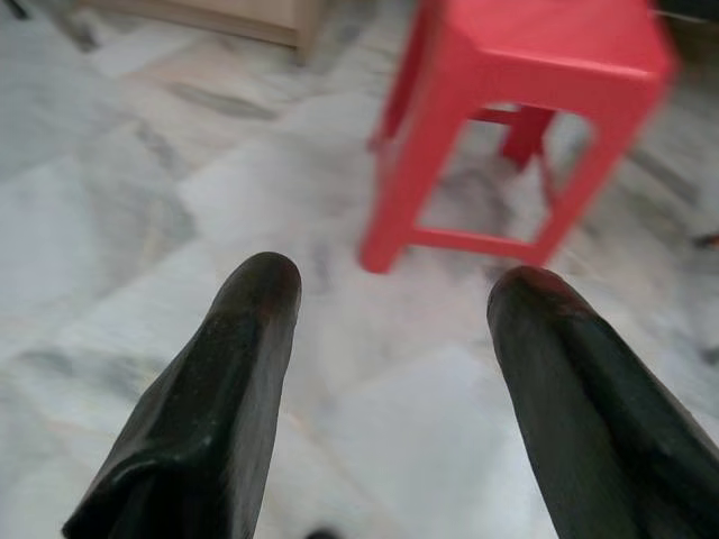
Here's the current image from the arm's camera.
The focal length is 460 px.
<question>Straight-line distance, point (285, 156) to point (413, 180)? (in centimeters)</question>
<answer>approximately 38.2cm</answer>
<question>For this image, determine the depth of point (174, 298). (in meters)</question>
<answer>approximately 0.782m</answer>
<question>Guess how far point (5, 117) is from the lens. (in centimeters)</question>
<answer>approximately 88.8cm</answer>
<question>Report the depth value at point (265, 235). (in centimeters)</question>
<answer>approximately 83.7cm</answer>
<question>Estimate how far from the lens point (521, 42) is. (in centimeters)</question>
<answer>approximately 47.7cm</answer>
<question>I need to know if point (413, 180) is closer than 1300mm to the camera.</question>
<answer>yes</answer>
